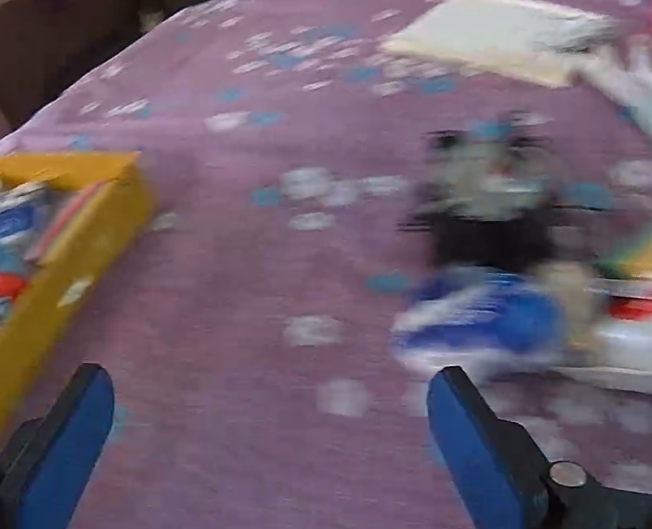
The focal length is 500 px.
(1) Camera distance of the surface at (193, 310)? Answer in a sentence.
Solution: The camera sees the surface at (193, 310) at a depth of 26.3 cm.
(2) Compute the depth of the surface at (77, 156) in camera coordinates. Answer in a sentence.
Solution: The z-distance from the camera to the surface at (77, 156) is 33.7 cm.
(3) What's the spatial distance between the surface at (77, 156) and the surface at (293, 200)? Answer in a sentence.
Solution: The distance from the surface at (77, 156) to the surface at (293, 200) is 17.3 cm.
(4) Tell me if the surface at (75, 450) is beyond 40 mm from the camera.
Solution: yes
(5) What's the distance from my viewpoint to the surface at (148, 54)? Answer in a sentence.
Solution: The range from the camera to the surface at (148, 54) is 58.5 cm.
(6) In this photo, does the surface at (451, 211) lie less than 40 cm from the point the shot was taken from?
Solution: yes
